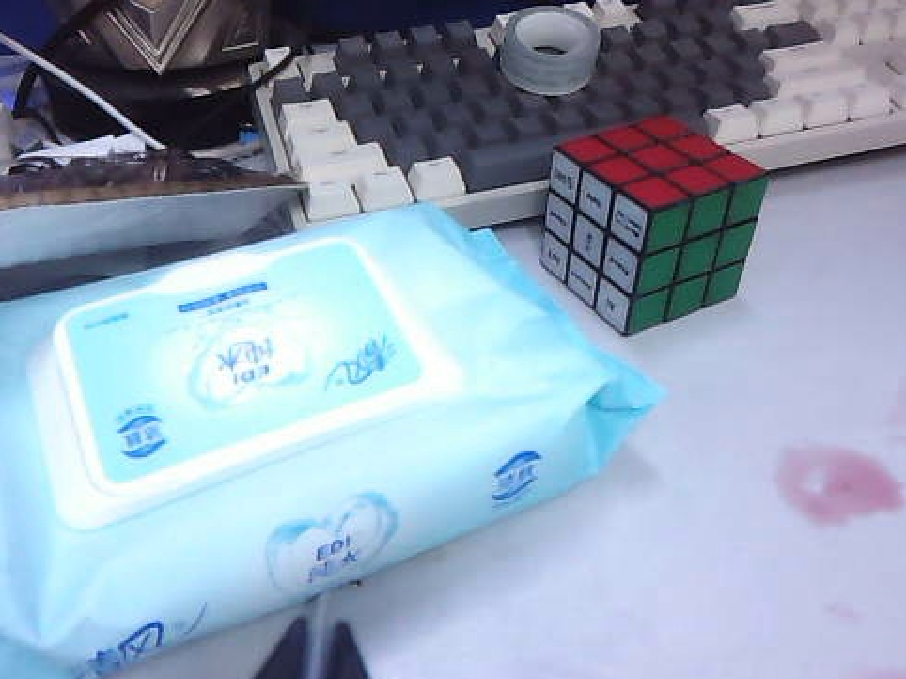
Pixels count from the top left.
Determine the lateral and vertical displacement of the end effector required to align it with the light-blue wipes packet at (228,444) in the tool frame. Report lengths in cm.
left: 3.6 cm, then down: 6.1 cm
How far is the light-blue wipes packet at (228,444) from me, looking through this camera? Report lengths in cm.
21.7 cm
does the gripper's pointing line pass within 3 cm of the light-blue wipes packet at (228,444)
no
